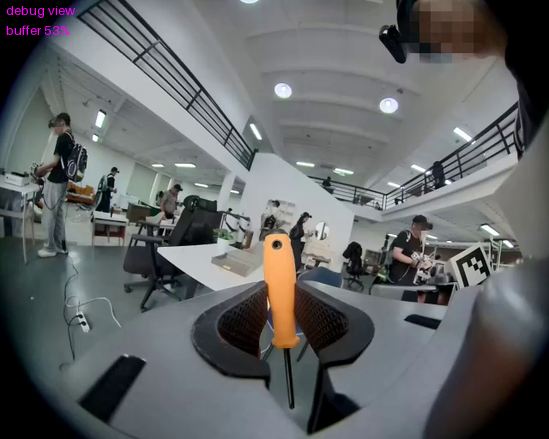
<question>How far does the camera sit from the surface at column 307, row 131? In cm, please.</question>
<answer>551</answer>
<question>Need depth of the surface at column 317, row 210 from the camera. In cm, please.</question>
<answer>396</answer>
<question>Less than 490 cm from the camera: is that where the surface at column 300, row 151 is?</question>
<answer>nope</answer>
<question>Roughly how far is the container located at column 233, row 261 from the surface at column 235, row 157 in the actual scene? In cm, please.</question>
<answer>385</answer>
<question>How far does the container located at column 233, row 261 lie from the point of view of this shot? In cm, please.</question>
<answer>84</answer>
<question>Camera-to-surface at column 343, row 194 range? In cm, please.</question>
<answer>569</answer>
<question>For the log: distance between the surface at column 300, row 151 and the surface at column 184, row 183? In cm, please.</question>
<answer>728</answer>
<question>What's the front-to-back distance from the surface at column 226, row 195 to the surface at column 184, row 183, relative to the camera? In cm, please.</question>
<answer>295</answer>
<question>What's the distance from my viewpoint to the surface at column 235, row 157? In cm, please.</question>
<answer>379</answer>
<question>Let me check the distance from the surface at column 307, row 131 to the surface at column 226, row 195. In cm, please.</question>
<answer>494</answer>
